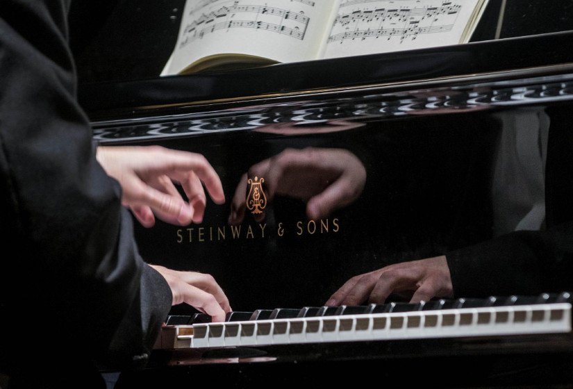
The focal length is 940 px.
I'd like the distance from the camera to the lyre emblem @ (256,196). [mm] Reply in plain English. The lyre emblem @ (256,196) has a depth from the camera of 1373 millimetres.
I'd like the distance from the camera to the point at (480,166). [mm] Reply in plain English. The point at (480,166) has a depth from the camera of 1282 millimetres.
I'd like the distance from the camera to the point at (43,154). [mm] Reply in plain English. The point at (43,154) has a depth from the camera of 1038 millimetres.
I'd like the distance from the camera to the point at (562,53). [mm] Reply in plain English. The point at (562,53) has a depth from the camera of 1245 millimetres.
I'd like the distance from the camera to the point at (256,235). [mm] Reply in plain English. The point at (256,235) has a depth from the camera of 1376 millimetres.
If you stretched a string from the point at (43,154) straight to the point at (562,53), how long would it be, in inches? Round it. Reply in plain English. As the crow flies, the point at (43,154) to the point at (562,53) is 27 inches.
